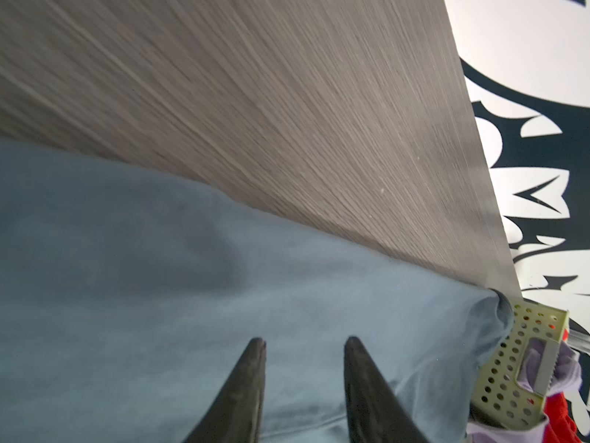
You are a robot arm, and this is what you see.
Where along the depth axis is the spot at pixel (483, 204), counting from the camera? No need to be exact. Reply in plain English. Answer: The spot at pixel (483, 204) sits about 33 centimeters away.
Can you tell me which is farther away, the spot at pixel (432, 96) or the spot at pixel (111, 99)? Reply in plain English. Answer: the spot at pixel (432, 96)
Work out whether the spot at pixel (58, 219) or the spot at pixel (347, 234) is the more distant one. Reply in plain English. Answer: That's the spot at pixel (347, 234).
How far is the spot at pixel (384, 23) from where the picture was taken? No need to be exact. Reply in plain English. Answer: 16 centimeters, roughly.
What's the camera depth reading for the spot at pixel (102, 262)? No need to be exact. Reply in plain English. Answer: Around 9 centimeters.
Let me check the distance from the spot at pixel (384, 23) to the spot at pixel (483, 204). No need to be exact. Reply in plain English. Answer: ~28 centimeters
